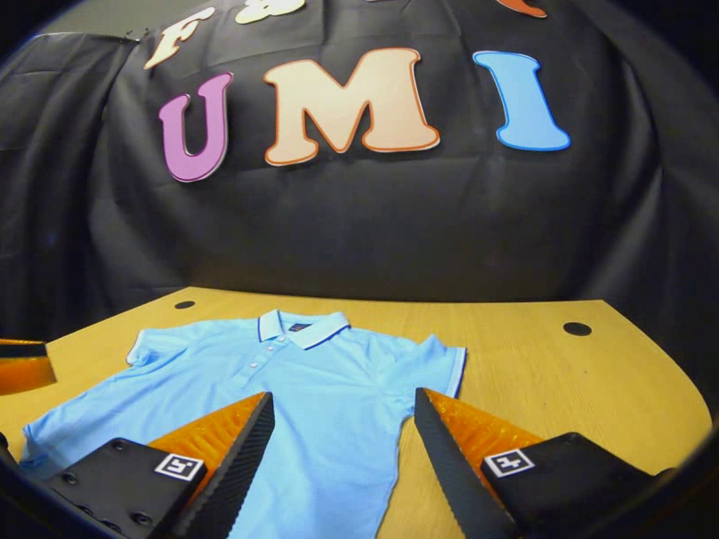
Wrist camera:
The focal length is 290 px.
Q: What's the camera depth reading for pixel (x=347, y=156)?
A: 20.7 inches.
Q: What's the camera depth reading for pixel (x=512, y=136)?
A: 17.8 inches.
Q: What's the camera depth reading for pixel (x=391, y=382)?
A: 12.4 inches.
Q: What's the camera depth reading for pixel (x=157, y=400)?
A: 10.0 inches.
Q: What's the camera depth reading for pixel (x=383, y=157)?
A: 20.2 inches.
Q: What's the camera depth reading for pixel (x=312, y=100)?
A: 19.6 inches.
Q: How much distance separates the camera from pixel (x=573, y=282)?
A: 20.2 inches.
